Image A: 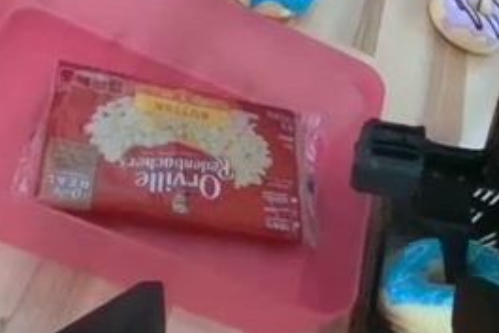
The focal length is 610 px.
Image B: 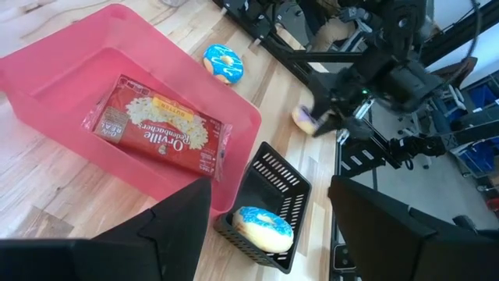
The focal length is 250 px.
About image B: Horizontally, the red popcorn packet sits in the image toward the left.
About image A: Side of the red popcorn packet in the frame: left.
